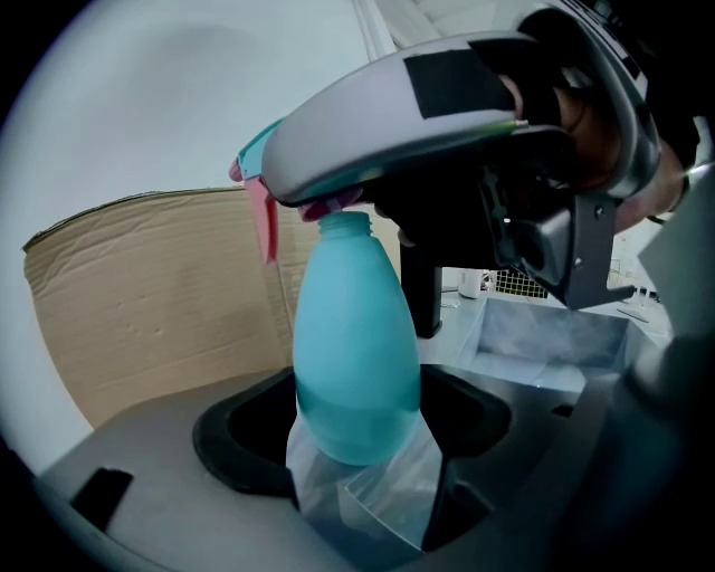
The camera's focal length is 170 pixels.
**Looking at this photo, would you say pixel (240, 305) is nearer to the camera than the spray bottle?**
no

